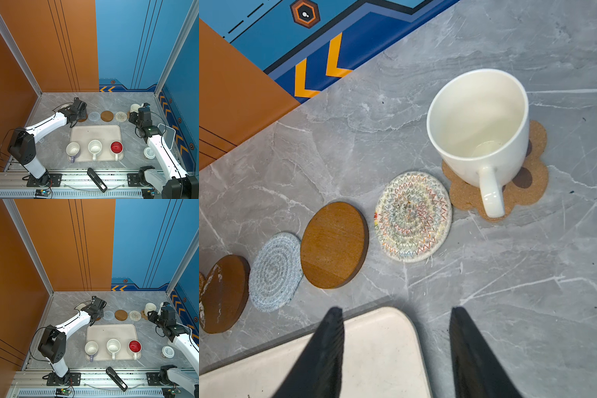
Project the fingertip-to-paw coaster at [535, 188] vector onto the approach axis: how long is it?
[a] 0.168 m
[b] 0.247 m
[a] 0.168 m
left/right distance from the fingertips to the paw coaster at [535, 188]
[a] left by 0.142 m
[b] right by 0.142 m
[b] right by 0.142 m
